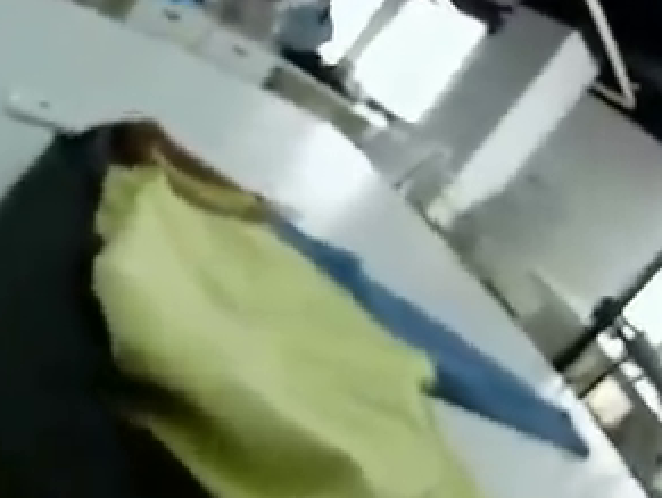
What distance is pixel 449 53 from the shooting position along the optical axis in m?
5.04

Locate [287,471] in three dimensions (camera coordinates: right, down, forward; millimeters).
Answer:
(-14, 71, 143)

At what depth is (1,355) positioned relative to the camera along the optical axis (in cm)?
13.2

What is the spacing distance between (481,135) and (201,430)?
171.24 inches

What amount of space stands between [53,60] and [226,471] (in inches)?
17.53

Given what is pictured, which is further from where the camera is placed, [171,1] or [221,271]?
[171,1]

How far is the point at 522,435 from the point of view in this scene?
0.38 metres

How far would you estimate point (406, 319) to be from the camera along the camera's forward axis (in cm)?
40.9

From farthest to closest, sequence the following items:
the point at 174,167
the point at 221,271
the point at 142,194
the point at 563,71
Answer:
1. the point at 563,71
2. the point at 174,167
3. the point at 221,271
4. the point at 142,194

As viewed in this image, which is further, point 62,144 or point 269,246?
point 269,246

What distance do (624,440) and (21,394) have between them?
256.5 cm

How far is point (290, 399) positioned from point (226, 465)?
3.7 centimetres

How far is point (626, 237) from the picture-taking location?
3899mm

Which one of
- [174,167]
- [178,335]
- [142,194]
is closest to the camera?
[178,335]

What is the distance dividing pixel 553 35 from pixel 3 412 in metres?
4.74

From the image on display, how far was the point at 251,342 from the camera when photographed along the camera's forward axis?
20.8 cm

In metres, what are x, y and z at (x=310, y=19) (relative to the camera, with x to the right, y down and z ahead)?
(-0.172, -2.227, 4.303)

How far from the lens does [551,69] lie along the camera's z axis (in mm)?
3853

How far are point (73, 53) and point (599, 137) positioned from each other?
4.92 meters

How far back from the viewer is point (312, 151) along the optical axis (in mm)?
765

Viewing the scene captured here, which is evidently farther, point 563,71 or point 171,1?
point 563,71

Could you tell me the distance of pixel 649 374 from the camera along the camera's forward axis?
74.3 cm

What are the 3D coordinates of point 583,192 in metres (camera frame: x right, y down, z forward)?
(2.445, -0.625, 4.254)
